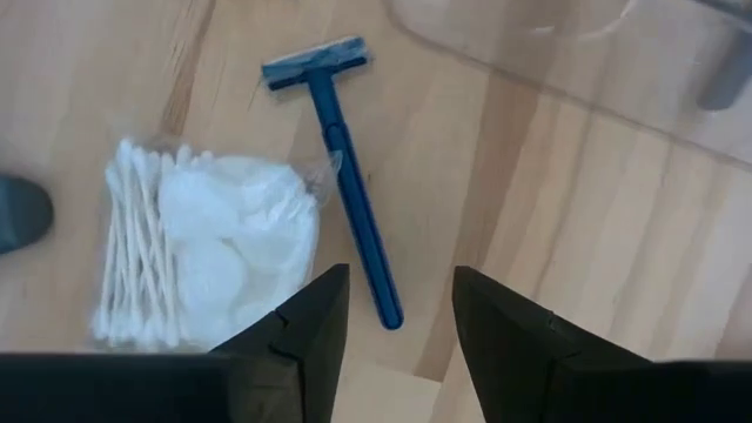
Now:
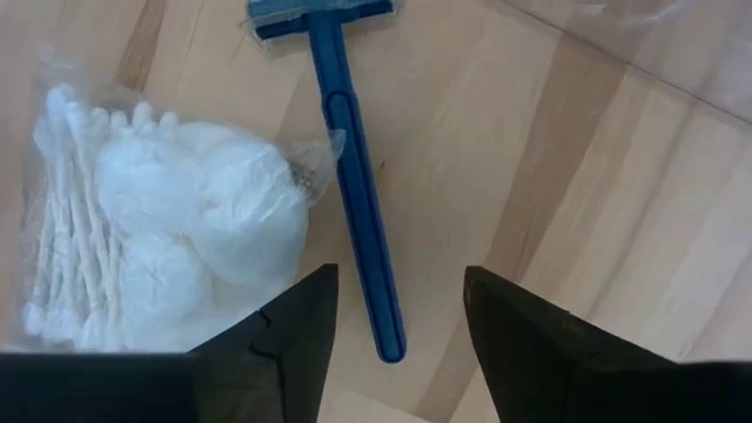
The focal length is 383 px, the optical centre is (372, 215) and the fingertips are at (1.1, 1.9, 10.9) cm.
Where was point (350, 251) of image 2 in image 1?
[352, 240]
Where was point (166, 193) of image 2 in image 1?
[214, 207]
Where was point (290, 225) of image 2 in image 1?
[308, 222]
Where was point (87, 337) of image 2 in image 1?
[150, 333]
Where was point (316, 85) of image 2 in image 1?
[317, 120]
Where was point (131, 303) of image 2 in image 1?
[186, 299]
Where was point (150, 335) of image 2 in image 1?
[204, 323]
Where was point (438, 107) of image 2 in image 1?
[407, 129]
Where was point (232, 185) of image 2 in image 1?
[263, 197]
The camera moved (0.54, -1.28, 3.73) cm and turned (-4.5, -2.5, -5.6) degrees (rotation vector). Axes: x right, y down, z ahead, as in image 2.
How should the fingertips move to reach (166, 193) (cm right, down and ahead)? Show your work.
Same point in image 1: (214, 207)
Lens distortion: small
Corrected for the turn = (214, 207) rotated by (4.5, 2.5, 5.6) degrees = (235, 163)
Disparity in x = 235 - 166 = 69 px
Pixels from centre = 235 - 372 = -137 px
Depth = (focal length * move right - pixels from centre * move ahead) / disparity = (383 * 0.54 - (-137) * 3.73) / 69 = (206.82 - (-511.01)) / 69 = 717.83 / 69 = 10.4 cm
Right of the camera = (x - centre x) * depth / focal length = (166 - 372) * 10.4 / 383 = -5.6 cm
Down from the camera = (y - centre y) * depth / focal length = (193 - 215) * 10.4 / 383 = -0.6 cm
Offset = (right, down, depth) - fingertips = (-5.6, -0.6, 10.4) - (1.1, 1.9, 10.9) = (-6.7, -2.5, -0.5) cm
Would the fingertips close on that exact spot? no
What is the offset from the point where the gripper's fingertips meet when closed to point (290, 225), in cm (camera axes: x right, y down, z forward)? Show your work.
Same point in image 1: (308, 222)
Lens distortion: small
Corrected for the turn = (308, 222) rotated by (4.5, 2.5, 5.6) degrees = (326, 187)
Disparity in y = 187 - 225 = -38 px
Pixels from centre = 187 - 215 = -28 px
Depth = (focal length * move down - pixels from centre * move ahead) / disparity = (383 * (-1.28) - (-28) * 3.73) / (-38) = (-490.24 - (-104.44)) / (-38) = -385.8 / (-38) = 10.2 cm
Right of the camera = (x - centre x) * depth / focal length = (290 - 372) * 10.2 / 383 = -2.2 cm
Down from the camera = (y - centre y) * depth / focal length = (225 - 215) * 10.2 / 383 = 0.3 cm
Offset = (right, down, depth) - fingertips = (-2.2, 0.3, 10.2) - (1.1, 1.9, 10.9) = (-3.3, -1.6, -0.7) cm
Would the fingertips close on that exact spot? maybe
